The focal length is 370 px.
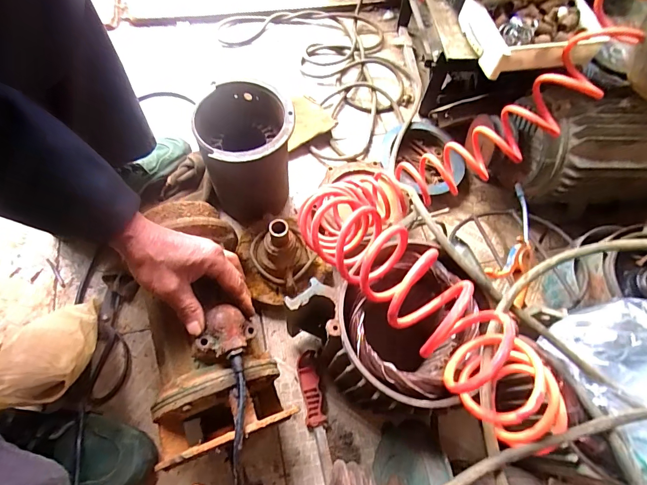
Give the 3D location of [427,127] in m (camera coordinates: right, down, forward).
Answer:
(0.195, -0.217, 0.687)

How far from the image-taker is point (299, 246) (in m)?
0.55

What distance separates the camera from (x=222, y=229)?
1.615 feet

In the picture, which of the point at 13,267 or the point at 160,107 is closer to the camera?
the point at 13,267

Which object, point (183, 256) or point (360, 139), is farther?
point (360, 139)

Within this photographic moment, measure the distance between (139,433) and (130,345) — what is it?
12.4 cm

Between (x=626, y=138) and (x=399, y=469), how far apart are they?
546mm

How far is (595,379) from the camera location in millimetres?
369

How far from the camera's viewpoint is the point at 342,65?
75.5 centimetres

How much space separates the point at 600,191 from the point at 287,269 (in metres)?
0.52

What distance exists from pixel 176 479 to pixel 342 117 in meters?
0.65

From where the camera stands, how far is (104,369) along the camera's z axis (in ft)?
1.70

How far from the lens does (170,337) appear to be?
0.41 meters

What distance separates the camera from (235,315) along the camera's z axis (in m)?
0.40

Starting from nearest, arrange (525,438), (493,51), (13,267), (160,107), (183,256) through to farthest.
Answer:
(525,438) → (183,256) → (493,51) → (13,267) → (160,107)

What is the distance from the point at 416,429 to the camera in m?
0.43

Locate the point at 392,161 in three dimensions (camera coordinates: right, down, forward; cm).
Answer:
(12.2, -14.5, 65.3)

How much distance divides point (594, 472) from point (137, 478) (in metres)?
0.50

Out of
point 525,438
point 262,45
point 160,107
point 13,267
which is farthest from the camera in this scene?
point 262,45

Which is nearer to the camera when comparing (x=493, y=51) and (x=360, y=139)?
(x=493, y=51)

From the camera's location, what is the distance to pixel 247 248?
585 mm

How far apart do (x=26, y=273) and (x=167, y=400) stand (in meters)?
0.37

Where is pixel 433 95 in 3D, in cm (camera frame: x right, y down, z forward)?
(20.9, -28.1, 69.3)
